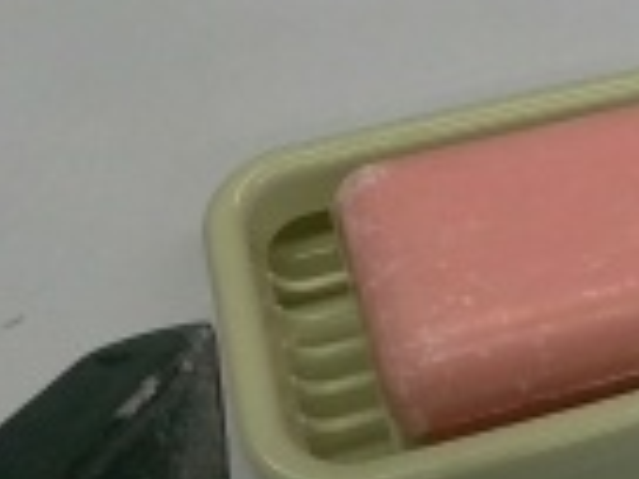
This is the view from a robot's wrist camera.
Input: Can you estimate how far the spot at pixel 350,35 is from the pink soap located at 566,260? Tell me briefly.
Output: Somewhere around 5.2 inches.
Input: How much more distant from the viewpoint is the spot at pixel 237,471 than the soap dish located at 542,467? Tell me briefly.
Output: About 1.5 inches further away.
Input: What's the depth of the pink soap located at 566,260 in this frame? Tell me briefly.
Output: Roughly 7.0 inches from the viewpoint.
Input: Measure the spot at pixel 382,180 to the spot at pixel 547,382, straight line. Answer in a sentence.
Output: The distance is about 1.9 inches.
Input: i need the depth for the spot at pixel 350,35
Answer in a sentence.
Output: I'd say 11.5 inches.
